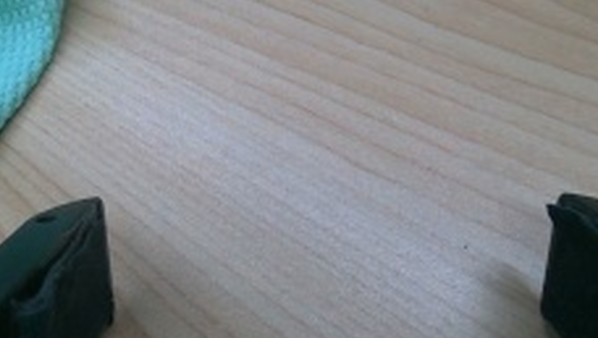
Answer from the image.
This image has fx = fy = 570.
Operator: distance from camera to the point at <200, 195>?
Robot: Roughly 112 millimetres.
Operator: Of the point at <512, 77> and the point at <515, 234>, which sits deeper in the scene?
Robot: The point at <512, 77>.
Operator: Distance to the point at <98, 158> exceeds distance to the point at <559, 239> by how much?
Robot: Roughly 33 millimetres.
